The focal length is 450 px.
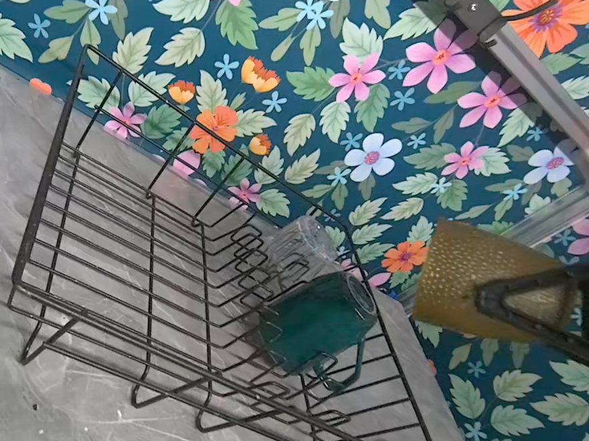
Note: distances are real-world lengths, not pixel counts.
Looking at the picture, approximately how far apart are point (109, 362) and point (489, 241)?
0.314 metres

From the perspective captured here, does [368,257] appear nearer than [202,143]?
No

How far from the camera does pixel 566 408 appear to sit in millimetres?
874

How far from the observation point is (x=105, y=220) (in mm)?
482

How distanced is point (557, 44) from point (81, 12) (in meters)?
0.642

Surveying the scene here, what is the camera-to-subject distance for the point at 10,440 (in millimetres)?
279

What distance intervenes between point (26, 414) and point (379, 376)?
57.9cm

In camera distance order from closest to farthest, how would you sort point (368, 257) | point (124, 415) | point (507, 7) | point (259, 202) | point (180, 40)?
point (124, 415), point (180, 40), point (507, 7), point (259, 202), point (368, 257)

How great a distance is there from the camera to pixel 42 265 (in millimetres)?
369

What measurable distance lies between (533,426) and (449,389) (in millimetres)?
135

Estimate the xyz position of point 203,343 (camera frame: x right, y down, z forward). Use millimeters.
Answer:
(-104, 132, 500)

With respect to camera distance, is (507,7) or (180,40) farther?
(507,7)

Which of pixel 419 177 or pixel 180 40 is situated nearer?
pixel 180 40

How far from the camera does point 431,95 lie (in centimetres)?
76.2

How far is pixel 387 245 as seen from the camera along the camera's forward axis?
0.974 m

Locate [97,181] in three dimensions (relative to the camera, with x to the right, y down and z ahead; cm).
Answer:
(-24.4, -4.6, 51.3)

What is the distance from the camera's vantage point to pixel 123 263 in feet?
1.534

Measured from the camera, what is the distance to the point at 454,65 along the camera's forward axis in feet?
2.423

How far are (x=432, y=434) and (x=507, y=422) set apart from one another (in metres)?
0.175

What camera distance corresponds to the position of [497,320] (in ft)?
1.125

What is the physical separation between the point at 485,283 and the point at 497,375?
0.677m

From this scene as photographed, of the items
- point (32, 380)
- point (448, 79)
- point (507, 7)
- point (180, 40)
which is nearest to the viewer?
point (32, 380)

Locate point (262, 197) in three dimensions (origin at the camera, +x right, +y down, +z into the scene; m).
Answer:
(-0.064, -0.038, 0.811)
